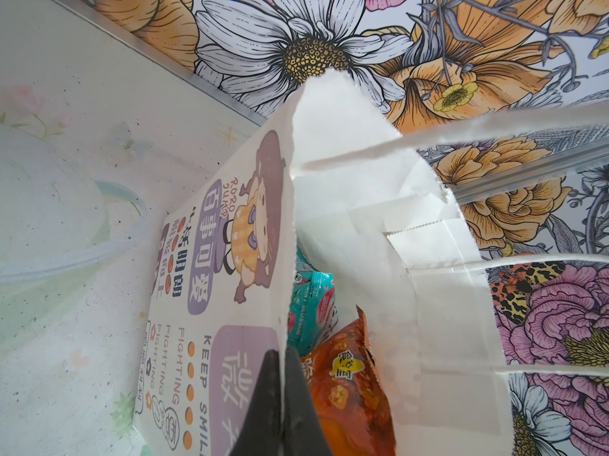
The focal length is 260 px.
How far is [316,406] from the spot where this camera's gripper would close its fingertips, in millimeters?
127

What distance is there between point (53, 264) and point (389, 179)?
301mm

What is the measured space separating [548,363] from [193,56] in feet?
2.87

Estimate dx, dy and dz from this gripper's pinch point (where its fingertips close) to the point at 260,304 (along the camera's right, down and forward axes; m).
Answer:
(-0.010, -0.017, 0.016)

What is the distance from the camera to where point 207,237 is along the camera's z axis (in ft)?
0.58

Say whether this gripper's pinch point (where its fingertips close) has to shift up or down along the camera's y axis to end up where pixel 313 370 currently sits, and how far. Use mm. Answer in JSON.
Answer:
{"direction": "down", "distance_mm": 60}

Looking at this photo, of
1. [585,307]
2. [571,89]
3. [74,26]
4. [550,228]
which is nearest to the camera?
[74,26]

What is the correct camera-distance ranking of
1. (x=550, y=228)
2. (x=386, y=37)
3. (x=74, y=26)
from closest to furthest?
(x=74, y=26) → (x=386, y=37) → (x=550, y=228)

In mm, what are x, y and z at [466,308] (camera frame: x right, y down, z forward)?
(128, 60, 219)

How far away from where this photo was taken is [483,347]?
0.707 ft

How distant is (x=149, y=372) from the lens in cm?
22.4

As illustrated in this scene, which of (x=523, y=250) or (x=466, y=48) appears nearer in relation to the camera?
(x=466, y=48)

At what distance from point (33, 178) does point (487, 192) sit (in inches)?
35.13

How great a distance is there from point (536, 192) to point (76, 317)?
0.89 meters

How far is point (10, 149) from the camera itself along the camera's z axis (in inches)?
8.36

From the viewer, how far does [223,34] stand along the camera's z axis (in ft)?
1.14

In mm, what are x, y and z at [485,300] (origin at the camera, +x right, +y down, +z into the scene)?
(140, 52, 214)

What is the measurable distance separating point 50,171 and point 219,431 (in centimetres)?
27.6

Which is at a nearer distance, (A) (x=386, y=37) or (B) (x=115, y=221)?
(B) (x=115, y=221)

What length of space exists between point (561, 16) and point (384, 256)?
0.40 metres

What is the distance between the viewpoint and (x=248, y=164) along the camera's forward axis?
0.504ft

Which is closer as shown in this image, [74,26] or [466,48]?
[74,26]

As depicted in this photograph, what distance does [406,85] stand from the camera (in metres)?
0.44

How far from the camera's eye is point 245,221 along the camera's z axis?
14.1 centimetres

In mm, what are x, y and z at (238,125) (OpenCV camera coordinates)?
(-112, -162, 417)

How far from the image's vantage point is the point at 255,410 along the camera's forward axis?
68mm

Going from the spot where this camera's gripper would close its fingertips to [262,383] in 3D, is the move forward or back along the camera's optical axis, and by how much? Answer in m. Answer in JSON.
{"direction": "back", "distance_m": 0.018}
